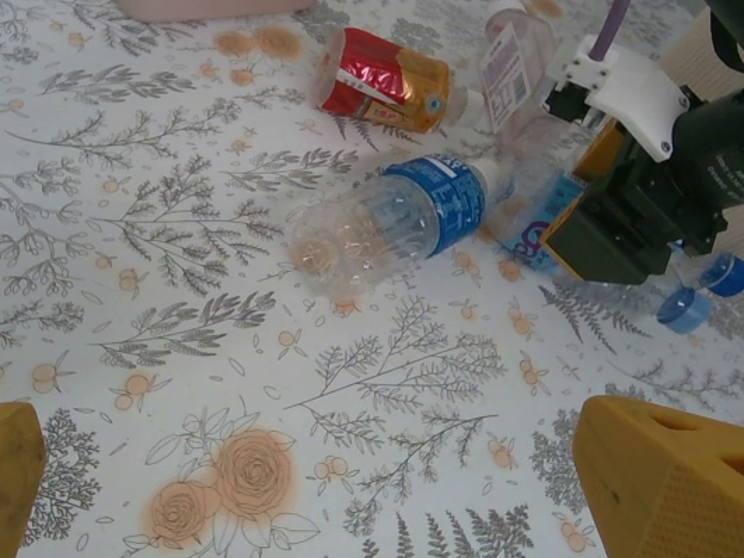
Along the gripper's pointing direction, how far is the fingertip plane from the bottle at (369, 234)?
Answer:
approximately 9.5 inches
What's the lateral misalignment of the bottle at (369, 234) relative to the jaws?
Answer:
right 1.6 inches
